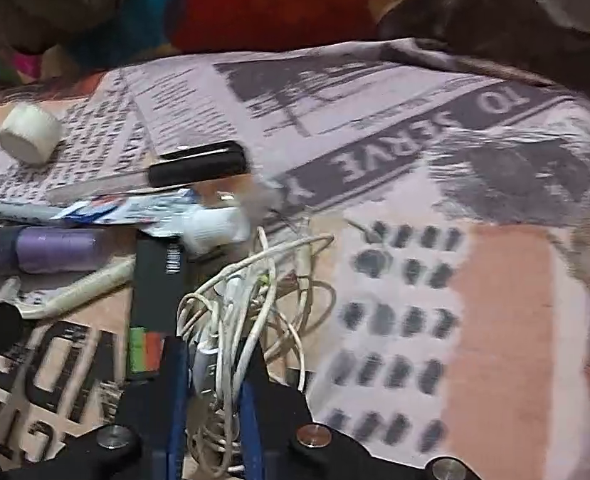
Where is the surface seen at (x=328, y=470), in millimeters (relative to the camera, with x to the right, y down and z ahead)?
(8, 40, 70)

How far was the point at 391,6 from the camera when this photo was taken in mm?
267

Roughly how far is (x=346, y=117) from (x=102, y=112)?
6.16 inches

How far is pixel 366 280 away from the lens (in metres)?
0.161

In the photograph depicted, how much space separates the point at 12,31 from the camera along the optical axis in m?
0.278

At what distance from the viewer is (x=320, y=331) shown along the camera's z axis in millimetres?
154

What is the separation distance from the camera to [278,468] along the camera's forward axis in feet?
0.239

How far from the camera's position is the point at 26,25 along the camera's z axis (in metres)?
0.271

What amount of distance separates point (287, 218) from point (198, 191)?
0.126ft

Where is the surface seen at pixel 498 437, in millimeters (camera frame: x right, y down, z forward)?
(69, 62, 122)

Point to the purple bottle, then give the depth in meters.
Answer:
[36, 248], 0.176 meters

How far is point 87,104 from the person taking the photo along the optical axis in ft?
0.869

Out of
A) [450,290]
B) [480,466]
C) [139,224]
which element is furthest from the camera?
[139,224]

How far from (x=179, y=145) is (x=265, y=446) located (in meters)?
0.176

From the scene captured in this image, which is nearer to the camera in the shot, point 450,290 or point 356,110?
point 450,290

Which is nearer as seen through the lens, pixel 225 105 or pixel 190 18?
pixel 225 105

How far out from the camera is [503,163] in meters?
0.176

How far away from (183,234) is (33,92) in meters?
0.258
